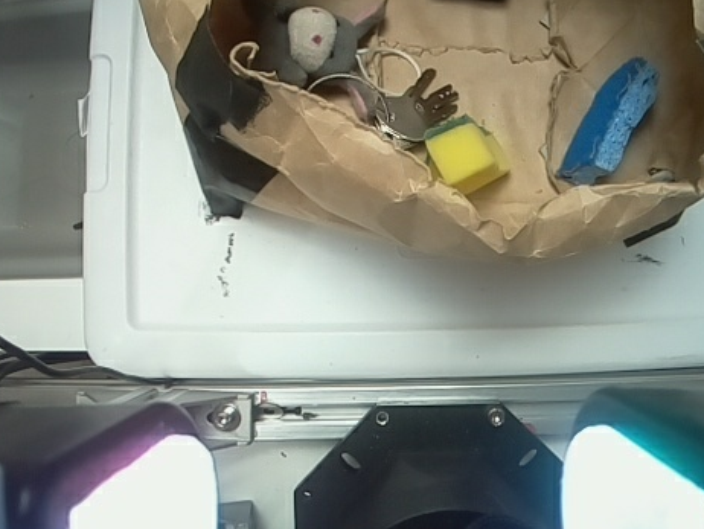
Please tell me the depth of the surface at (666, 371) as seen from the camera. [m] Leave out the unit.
0.281
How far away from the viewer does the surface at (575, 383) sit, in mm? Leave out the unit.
283
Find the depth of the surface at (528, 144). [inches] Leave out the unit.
11.3
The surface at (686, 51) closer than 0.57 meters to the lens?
Yep.
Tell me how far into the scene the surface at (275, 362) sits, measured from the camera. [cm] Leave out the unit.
29.1
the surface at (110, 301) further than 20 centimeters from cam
Yep.
